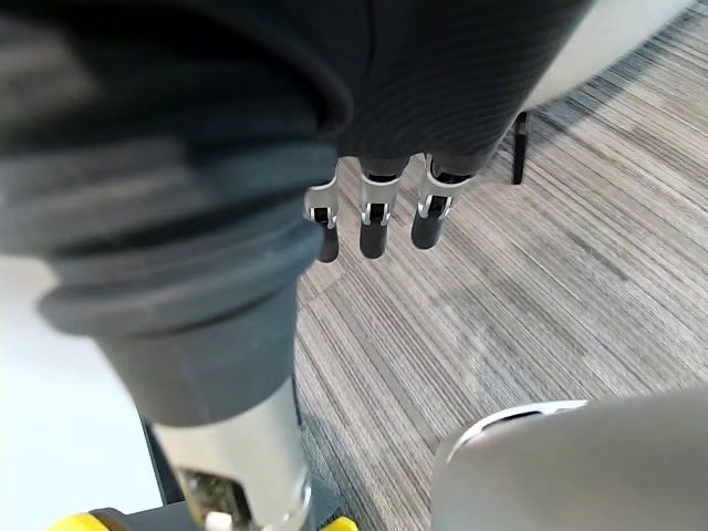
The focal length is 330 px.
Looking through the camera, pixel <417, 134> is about 7cm away.
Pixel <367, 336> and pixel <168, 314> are 58cm apart.
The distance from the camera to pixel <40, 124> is 4cm.
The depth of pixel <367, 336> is 61cm.
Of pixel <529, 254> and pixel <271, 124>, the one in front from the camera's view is pixel <271, 124>.
